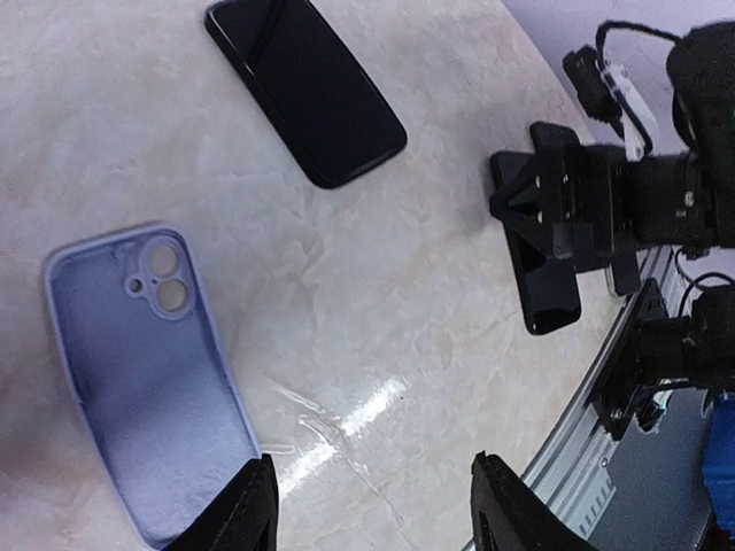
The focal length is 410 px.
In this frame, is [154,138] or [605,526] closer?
[154,138]

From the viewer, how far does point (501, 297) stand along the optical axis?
281 millimetres

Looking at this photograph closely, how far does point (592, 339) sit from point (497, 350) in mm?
128

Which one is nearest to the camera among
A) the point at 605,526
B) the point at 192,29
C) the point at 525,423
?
the point at 192,29

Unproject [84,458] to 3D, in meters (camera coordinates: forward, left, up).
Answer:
(0.145, 0.134, -0.086)

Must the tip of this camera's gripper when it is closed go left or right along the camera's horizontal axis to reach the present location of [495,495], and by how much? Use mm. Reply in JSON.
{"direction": "right", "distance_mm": 26}

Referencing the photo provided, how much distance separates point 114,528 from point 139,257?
5.36 inches

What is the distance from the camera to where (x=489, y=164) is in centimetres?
30.1

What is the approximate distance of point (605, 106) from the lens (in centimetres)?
21.3

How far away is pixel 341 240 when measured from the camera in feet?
0.754

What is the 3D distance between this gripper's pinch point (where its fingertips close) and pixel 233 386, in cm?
11.2

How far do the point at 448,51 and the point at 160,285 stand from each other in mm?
294

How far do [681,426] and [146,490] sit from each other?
0.592m

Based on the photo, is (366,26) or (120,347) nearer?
(120,347)

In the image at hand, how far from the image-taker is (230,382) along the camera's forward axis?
0.184 meters

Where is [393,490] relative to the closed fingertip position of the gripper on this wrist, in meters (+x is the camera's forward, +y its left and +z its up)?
(0.120, -0.013, -0.074)

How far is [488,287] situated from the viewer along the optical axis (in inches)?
10.88

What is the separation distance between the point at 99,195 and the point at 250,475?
164mm

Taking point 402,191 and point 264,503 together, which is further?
point 402,191

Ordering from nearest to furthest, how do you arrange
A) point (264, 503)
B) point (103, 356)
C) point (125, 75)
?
point (264, 503) → point (103, 356) → point (125, 75)

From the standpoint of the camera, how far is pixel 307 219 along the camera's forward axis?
22.3cm

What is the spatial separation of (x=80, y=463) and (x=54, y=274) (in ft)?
0.298

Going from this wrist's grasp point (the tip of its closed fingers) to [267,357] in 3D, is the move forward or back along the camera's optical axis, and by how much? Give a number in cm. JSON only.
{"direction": "forward", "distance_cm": 10.4}

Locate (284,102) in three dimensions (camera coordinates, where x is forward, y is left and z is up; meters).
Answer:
(0.218, 0.049, 0.101)

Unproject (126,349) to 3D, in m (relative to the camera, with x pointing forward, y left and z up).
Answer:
(0.166, 0.114, -0.035)

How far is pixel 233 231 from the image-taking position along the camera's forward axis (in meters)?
0.202

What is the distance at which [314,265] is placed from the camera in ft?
0.720
